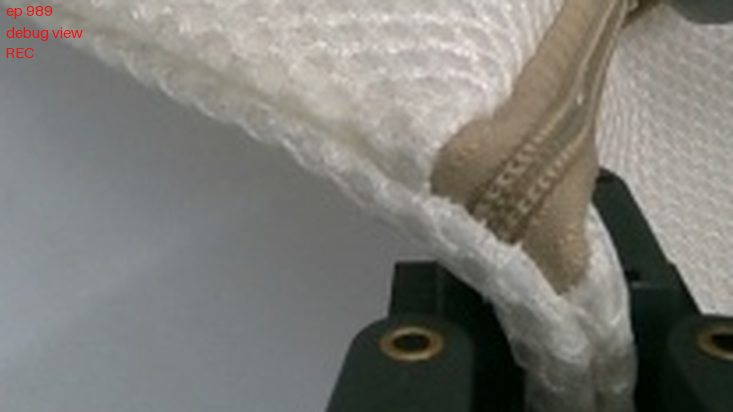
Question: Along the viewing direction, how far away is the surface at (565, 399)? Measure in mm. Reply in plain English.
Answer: 75 mm from the camera.

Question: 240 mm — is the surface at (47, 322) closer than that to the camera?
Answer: yes

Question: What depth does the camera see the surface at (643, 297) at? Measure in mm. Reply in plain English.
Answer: Roughly 74 mm.

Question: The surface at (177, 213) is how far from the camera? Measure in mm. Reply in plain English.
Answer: Close to 137 mm.

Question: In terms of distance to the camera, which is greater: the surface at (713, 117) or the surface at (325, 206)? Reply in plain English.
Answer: Looks like the surface at (713, 117).

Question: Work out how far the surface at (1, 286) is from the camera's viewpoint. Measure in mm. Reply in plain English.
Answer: Close to 125 mm.

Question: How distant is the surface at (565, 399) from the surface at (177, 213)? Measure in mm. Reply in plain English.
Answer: Around 83 mm.

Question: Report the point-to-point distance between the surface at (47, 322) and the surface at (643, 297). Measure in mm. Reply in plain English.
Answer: Close to 91 mm.

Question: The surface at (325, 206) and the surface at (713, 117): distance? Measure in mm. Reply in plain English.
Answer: Roughly 92 mm.

